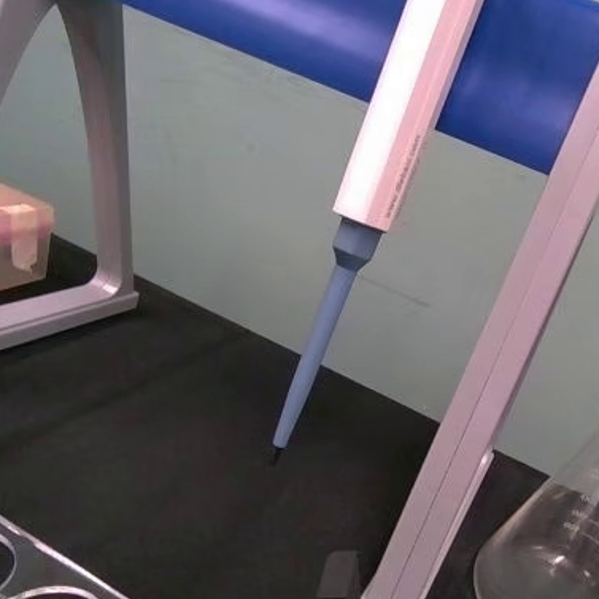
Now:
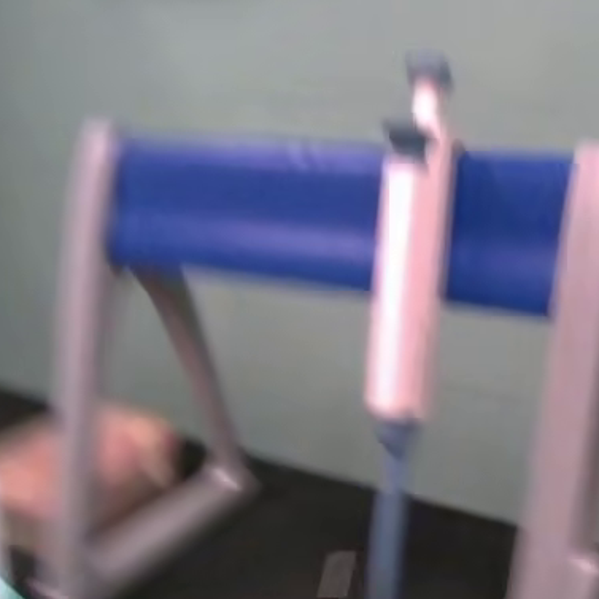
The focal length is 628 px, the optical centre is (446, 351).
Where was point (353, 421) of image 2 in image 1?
[245, 285]
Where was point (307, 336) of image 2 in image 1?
[217, 181]
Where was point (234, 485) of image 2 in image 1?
[113, 290]
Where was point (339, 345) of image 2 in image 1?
[250, 200]
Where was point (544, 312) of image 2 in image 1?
[545, 165]
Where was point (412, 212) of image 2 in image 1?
[444, 5]
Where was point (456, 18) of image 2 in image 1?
out of view
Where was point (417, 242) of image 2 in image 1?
[439, 41]
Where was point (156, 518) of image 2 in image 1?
[19, 305]
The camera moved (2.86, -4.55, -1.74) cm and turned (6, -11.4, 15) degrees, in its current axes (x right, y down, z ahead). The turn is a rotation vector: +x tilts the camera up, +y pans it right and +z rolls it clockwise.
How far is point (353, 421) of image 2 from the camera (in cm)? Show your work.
Match in image 1: (245, 285)
Lens distortion: small
Corrected for the turn = (245, 285) rotated by (-6, 11.4, -15) degrees = (374, 388)
Shift in y = 388 − 421 = -33 px
Pixels from centre = 388 − 351 = 37 px
Depth = (focal length × move down − pixels from centre × move ahead) ÷ shift = (628 × (-4.55) − 37 × (-1.74)) ÷ (-33) = (-2857.4 − (-64.38)) ÷ (-33) = -2793.02 ÷ (-33) = 84.6 cm
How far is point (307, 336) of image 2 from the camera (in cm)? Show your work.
Match in image 1: (217, 181)
Lens distortion: small
Corrected for the turn = (217, 181) rotated by (-6, 11.4, -15) degrees = (327, 301)
Shift in y = 301 − 336 = -35 px
Pixels from centre = 301 − 351 = -50 px
Depth = (focal length × move down − pixels from centre × move ahead) ÷ shift = (628 × (-4.55) − (-50) × (-1.74)) ÷ (-35) = (-2857.4 − 87) ÷ (-35) = -2944.4 ÷ (-35) = 84.1 cm
